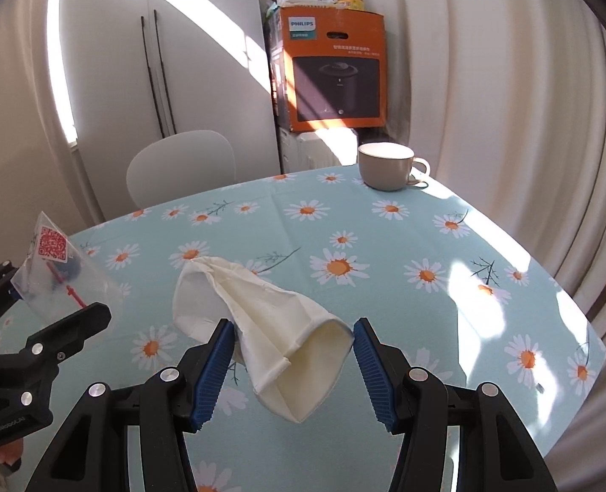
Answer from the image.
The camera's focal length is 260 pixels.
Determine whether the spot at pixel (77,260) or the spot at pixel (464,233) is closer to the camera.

the spot at pixel (77,260)

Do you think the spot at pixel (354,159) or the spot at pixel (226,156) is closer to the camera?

the spot at pixel (226,156)

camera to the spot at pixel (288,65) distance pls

79.0 centimeters

